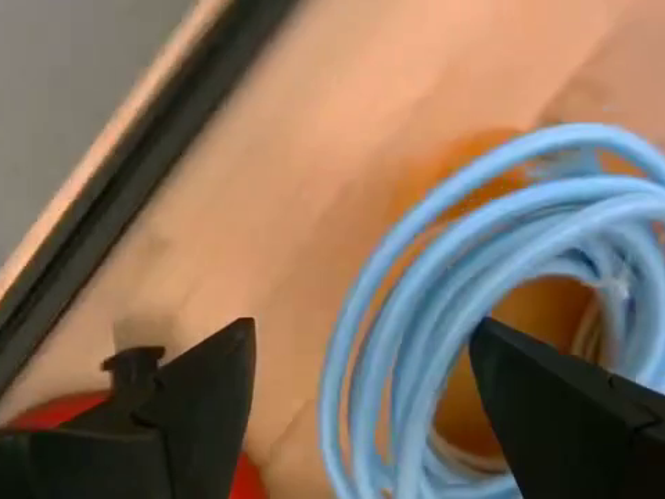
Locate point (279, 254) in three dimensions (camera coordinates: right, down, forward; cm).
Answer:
(-2.4, 0.2, 20.2)

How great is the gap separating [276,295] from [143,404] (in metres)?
0.14

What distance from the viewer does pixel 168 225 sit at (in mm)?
194

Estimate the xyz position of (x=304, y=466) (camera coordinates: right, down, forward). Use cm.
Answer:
(-1.4, 10.8, 22.1)

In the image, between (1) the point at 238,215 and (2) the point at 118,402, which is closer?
(2) the point at 118,402

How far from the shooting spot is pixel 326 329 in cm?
21.0

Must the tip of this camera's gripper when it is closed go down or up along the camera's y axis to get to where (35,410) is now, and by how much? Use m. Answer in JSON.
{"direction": "down", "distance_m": 0.054}

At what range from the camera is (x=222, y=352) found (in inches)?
3.28

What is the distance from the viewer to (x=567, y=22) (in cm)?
19.8

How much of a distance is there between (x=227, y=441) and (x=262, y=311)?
0.12m

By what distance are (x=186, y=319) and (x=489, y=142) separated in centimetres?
15.8

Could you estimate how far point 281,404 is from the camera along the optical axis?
0.21 m

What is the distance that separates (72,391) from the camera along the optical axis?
201mm

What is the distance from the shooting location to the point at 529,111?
20.2cm

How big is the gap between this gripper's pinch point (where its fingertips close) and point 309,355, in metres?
0.11

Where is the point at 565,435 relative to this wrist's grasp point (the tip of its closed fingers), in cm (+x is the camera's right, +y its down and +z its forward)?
(3.0, 0.9, -3.8)

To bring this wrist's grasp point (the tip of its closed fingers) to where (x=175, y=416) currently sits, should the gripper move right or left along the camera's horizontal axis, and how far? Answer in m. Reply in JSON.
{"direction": "left", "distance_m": 0.029}

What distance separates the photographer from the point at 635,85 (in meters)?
0.21

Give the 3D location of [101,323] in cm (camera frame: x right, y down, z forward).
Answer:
(-10.4, 3.3, 19.8)

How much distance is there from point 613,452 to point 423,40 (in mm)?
175

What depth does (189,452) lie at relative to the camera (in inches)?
2.63

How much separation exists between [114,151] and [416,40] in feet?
0.44

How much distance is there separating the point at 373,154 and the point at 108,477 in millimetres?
171

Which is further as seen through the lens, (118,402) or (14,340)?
(14,340)

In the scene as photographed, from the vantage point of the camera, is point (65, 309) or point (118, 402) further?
point (65, 309)
